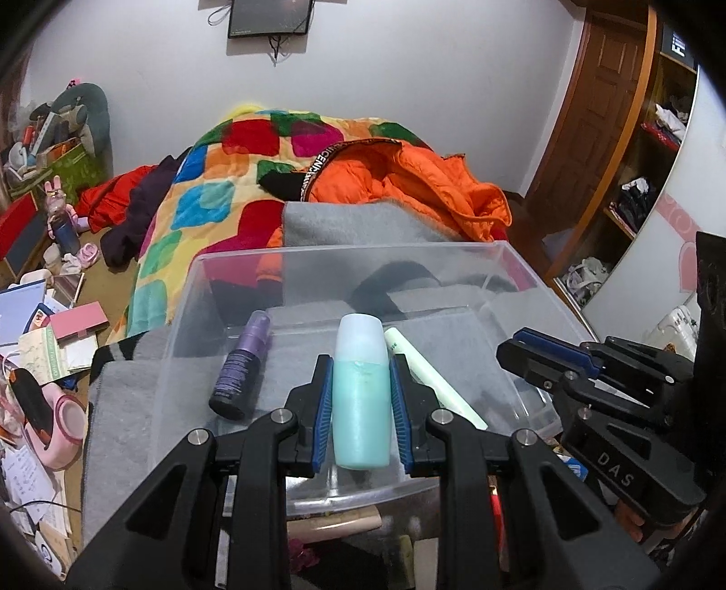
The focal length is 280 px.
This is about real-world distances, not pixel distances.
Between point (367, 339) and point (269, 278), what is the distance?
10.7 cm

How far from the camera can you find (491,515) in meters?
0.04

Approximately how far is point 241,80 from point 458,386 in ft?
5.35

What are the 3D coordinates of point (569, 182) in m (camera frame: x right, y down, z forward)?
(1.564, -0.838, 1.564)

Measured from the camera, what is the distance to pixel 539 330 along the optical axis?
0.619 feet

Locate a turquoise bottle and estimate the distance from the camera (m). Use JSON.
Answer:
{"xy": [361, 390], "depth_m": 0.103}

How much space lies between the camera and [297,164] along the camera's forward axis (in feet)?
1.99

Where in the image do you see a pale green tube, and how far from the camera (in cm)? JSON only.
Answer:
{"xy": [431, 376], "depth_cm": 18.9}

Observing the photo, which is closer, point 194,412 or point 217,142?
point 194,412

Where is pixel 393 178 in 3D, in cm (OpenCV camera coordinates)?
(4.9, -18.9, 43.1)

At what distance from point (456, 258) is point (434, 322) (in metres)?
0.06

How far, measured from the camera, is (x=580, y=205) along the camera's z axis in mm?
1498

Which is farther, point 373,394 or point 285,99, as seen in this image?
point 285,99

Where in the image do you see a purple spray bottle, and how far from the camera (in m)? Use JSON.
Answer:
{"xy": [240, 368], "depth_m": 0.166}

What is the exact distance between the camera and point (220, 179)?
1.670 feet

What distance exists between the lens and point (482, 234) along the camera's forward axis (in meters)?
0.41

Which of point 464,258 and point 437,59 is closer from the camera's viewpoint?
point 464,258

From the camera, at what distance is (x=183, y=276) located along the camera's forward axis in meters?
0.36

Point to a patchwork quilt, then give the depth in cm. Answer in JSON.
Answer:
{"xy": [226, 181], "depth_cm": 51.1}

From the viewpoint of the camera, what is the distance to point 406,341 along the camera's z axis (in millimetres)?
210

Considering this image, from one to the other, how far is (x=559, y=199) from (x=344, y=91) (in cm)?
174.3
